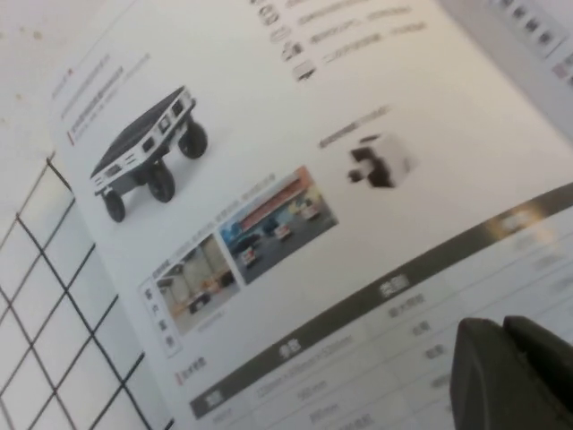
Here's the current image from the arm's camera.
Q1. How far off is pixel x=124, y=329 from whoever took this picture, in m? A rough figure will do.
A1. 0.36 m

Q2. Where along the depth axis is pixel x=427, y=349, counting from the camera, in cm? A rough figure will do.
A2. 20 cm

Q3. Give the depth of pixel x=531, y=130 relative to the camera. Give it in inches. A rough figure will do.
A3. 8 in

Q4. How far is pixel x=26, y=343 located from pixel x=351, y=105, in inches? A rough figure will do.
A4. 13 in

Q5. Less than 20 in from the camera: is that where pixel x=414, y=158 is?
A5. Yes

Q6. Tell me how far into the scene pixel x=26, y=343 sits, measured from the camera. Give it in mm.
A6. 418 mm

